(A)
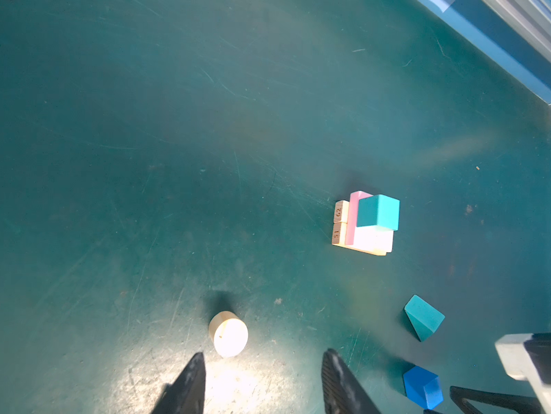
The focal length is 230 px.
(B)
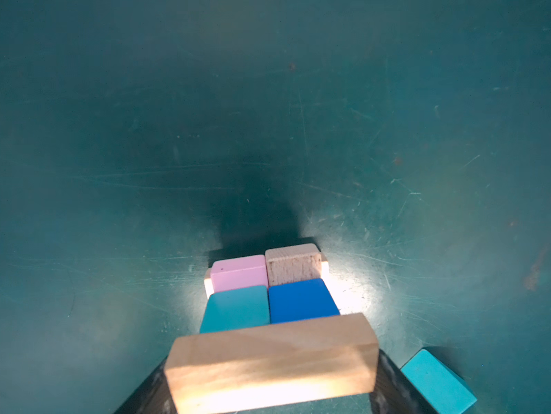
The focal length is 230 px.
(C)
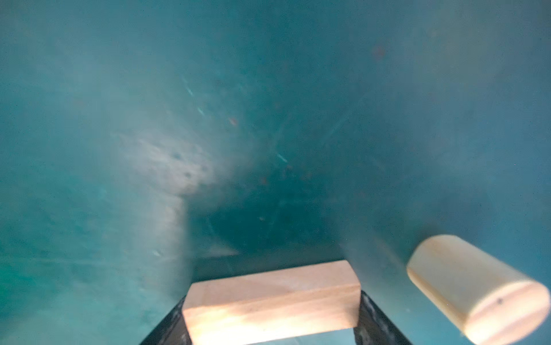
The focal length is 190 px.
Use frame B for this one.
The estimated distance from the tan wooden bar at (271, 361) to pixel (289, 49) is 13.7 centimeters.
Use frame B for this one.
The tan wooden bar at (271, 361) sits 7.5 centimeters from the camera.
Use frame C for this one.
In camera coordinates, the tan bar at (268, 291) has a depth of 8.0 centimeters.
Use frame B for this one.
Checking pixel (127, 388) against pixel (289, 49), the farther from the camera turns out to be pixel (127, 388).
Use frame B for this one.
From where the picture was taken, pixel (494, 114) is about 14.4 centimeters away.
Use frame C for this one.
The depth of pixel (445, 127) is 7.7 centimeters.
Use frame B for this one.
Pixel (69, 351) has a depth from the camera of 15.3 centimeters.
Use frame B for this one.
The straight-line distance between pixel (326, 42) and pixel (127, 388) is 25.3 centimeters.
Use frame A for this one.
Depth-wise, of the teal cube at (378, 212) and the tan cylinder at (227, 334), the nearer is the tan cylinder.
